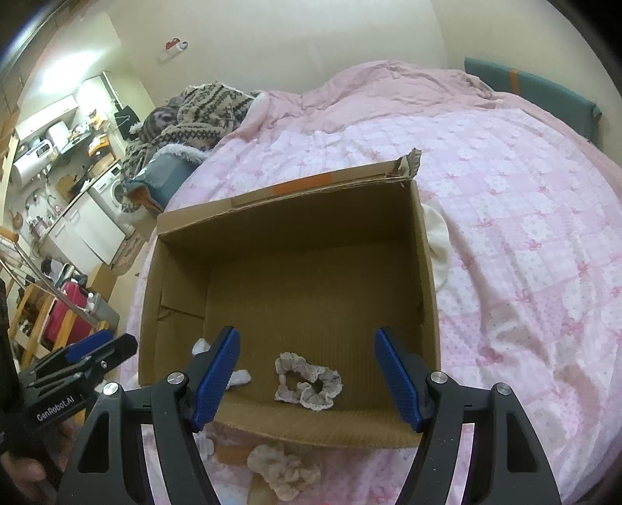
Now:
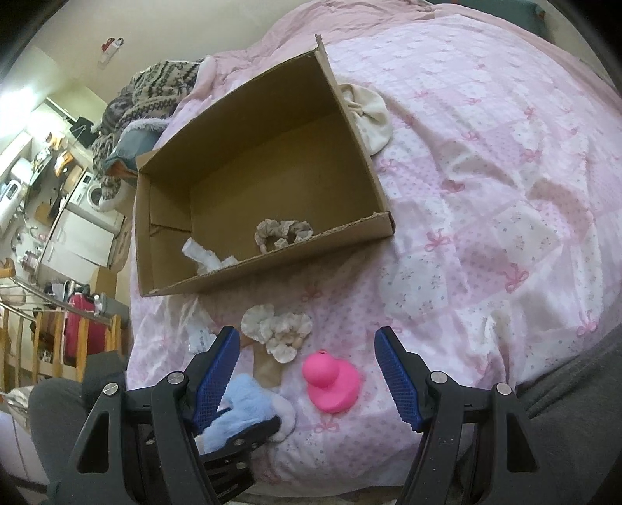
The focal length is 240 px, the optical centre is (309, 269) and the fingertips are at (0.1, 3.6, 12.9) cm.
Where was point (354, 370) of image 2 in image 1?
out of view
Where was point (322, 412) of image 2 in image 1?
out of view
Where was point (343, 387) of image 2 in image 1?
out of view
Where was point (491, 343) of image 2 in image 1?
out of view
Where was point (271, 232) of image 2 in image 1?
[296, 369]
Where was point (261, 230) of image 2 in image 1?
[284, 361]
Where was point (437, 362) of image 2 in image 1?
out of view
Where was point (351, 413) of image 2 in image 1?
out of view
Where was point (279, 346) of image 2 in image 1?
[283, 485]
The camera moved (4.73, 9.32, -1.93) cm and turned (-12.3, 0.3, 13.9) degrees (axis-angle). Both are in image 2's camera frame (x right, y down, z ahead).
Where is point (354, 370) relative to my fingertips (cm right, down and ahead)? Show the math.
In image 1: out of view, so can't triangulate
Depth by eye ≈ 16.8 cm
Right of the camera ≈ 3.4 cm
Down from the camera ≈ 7.7 cm
From the fingertips = (right, down, depth) - fingertips = (3.4, 7.7, 16.8) - (0.1, 3.6, 12.9) = (3.3, 4.1, 3.9) cm
Would the fingertips close on that exact spot? no
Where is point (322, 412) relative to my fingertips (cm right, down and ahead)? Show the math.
In image 1: out of view, so can't triangulate
Depth by eye ≈ 17.0 cm
Right of the camera ≈ 1.1 cm
Down from the camera ≈ 11.6 cm
From the fingertips = (right, down, depth) - fingertips = (1.1, 11.6, 17.0) - (0.1, 3.6, 12.9) = (1.0, 8.0, 4.1) cm
Would the fingertips close on that exact spot? no
